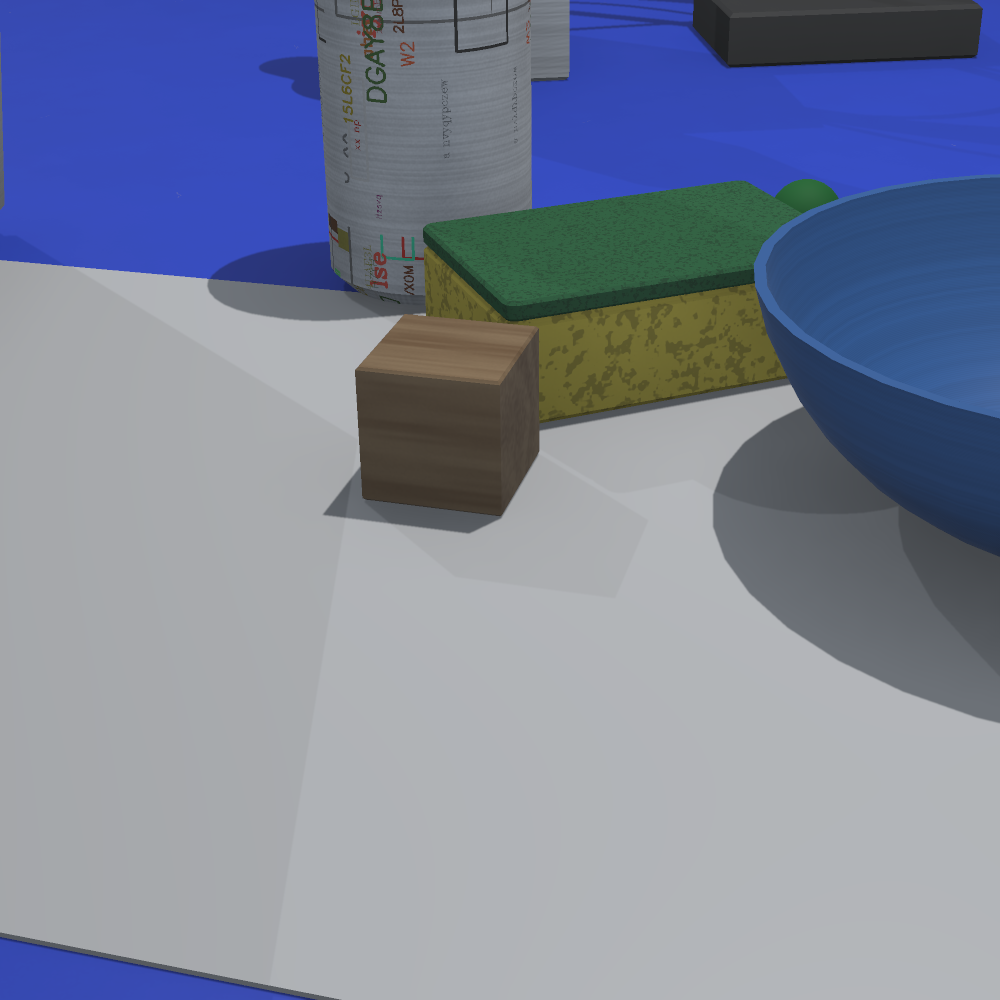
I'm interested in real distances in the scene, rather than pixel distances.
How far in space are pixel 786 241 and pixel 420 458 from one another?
0.114 meters

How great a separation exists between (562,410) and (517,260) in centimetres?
4.7

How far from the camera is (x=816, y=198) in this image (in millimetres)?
602

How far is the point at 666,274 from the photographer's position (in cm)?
48.7

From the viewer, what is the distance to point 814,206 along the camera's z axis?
60.1cm

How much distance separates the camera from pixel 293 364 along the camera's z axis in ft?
1.746

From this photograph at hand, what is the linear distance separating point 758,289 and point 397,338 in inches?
3.80

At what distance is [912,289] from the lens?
490 millimetres

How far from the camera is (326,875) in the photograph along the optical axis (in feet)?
1.050

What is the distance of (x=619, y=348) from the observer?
48.8cm

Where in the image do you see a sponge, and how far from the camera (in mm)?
(619, 291), 480 mm

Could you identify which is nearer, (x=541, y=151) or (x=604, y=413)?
(x=604, y=413)

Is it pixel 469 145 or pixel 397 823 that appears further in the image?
pixel 469 145

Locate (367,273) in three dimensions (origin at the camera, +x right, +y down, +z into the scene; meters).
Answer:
(-0.044, -0.076, 0.570)

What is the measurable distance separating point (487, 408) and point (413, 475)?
3.0cm

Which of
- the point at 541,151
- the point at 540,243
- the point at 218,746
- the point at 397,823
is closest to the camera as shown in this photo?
the point at 397,823

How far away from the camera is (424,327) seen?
45.7 cm

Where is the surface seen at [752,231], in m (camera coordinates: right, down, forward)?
(0.077, -0.082, 0.519)
